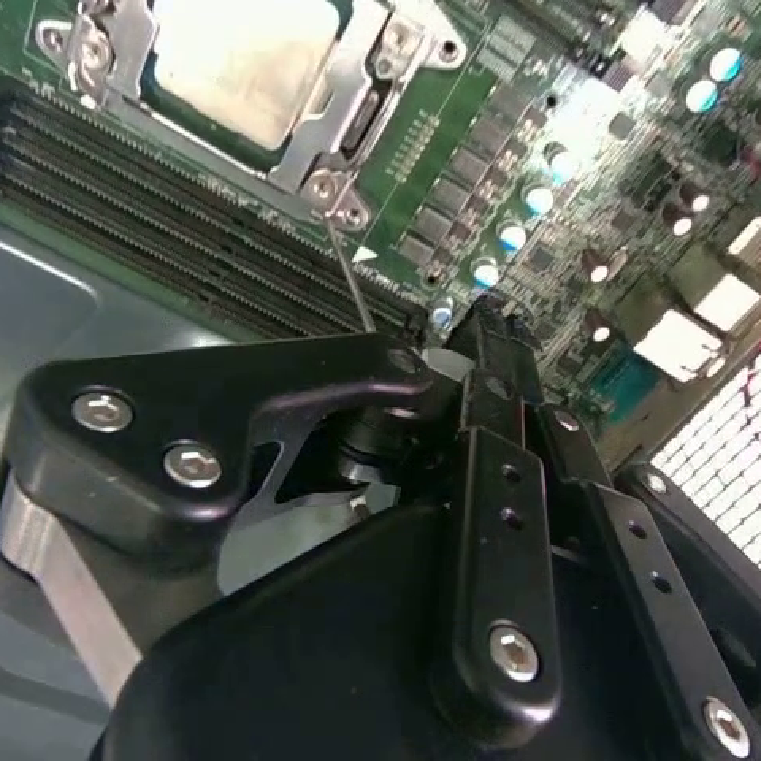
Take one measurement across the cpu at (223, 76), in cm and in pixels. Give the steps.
Real span ≈ 4.4 cm
Edges: (154, 76), (316, 76)
Span in the image = 316 − 154 = 162 px
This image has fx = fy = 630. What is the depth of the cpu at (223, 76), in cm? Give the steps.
Distance from the camera = focal length × real span / span in the image = 630 × 4.4 / 162 = 17.1 cm
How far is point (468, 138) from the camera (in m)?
0.185
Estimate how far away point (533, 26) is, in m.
0.168
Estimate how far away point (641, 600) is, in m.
0.077
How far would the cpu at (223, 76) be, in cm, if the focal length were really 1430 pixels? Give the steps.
Distance from the camera = focal length × real span / span in the image = 1430 × 4.4 / 162 = 38.8 cm
